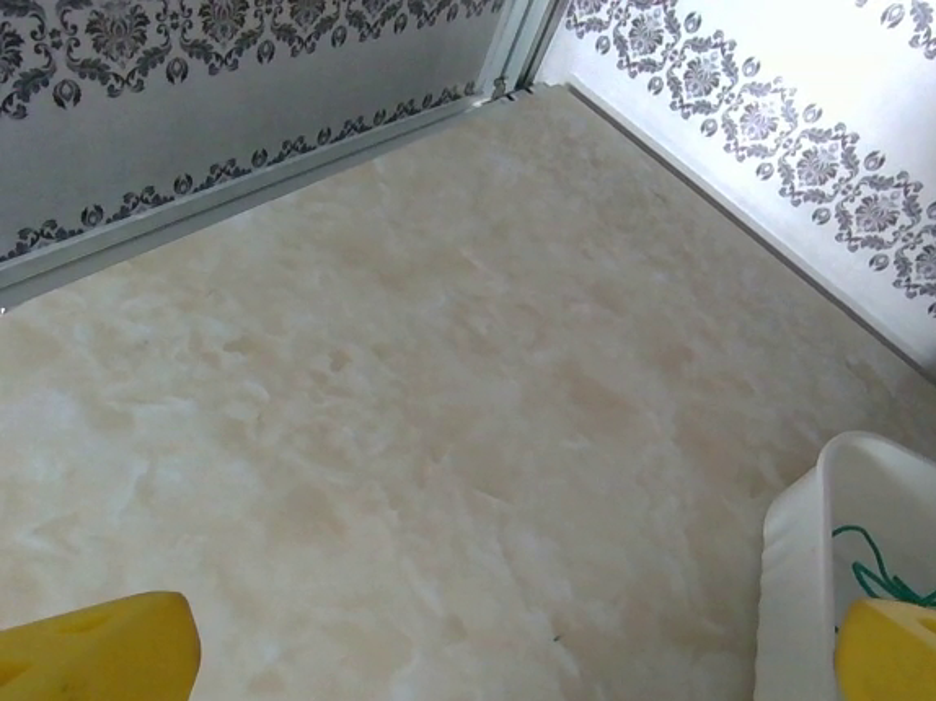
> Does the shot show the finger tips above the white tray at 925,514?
nope
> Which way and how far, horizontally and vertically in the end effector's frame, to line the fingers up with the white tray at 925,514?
9.6 in to the right; 6.1 in down
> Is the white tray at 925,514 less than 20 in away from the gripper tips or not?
yep
